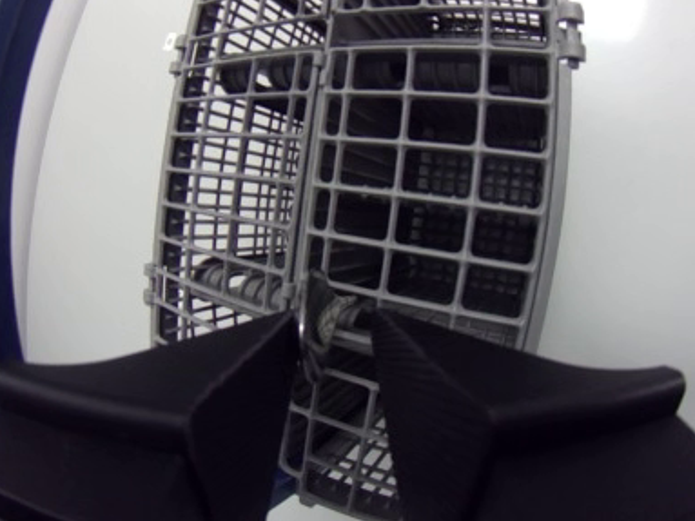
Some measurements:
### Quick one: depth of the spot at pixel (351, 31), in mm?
121 mm

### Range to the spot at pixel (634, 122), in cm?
17.2 cm

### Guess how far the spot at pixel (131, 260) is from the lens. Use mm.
359 mm

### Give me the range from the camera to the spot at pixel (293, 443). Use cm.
13.7 cm

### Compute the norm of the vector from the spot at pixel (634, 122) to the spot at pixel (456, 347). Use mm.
190 mm

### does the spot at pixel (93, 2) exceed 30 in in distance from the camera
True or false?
False

